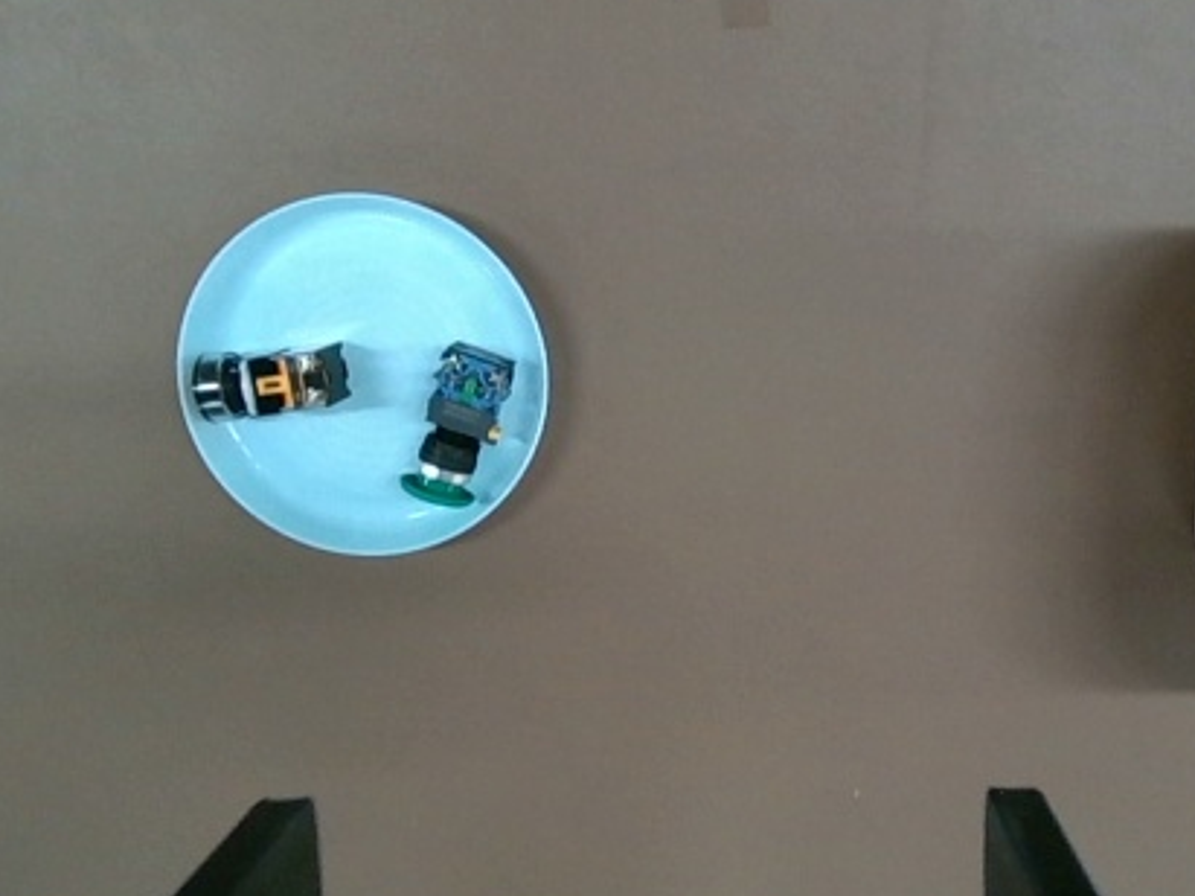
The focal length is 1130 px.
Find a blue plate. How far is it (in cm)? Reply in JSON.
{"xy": [382, 274], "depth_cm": 57.2}
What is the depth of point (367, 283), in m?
0.57
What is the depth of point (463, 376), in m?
0.56
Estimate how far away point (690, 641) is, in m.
0.62
